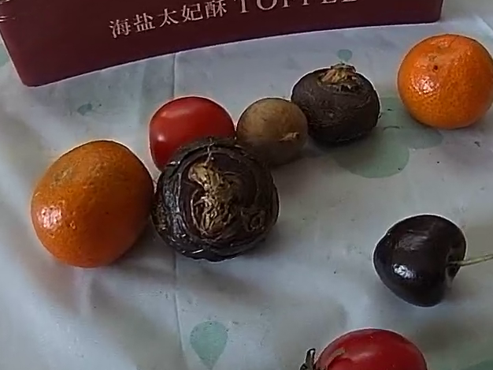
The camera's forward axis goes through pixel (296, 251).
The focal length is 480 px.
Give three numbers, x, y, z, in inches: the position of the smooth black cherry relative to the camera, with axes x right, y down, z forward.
(1.3, 0.0, 5.3)

